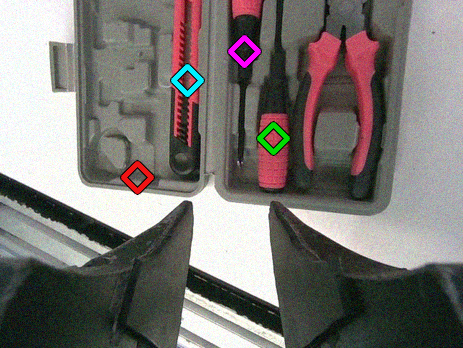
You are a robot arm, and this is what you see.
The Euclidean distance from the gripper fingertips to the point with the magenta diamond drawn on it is 118 mm.
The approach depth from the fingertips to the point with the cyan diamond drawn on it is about 117 mm.
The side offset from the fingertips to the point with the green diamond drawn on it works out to 30 mm right.
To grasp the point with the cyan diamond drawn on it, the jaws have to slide left.
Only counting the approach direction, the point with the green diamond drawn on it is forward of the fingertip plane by 64 mm.
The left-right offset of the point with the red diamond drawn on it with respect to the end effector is 81 mm left.
